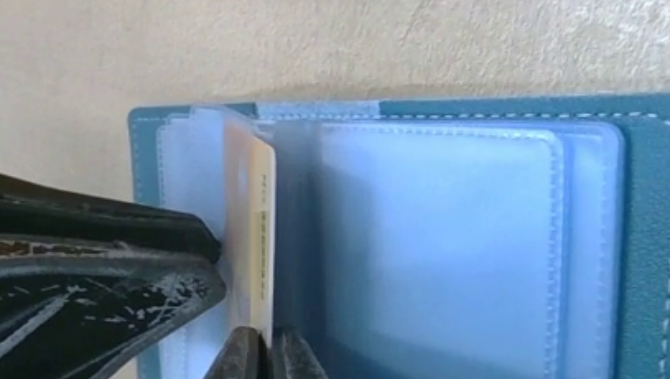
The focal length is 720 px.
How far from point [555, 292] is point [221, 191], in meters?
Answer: approx. 0.093 meters
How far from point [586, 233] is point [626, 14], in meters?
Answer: approx. 0.032 meters
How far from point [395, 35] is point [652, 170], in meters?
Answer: approx. 0.056 meters
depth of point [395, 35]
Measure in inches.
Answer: approx. 5.5 inches
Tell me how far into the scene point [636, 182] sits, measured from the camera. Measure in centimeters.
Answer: approx. 10.3 centimeters
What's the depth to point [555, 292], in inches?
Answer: approx. 4.4 inches
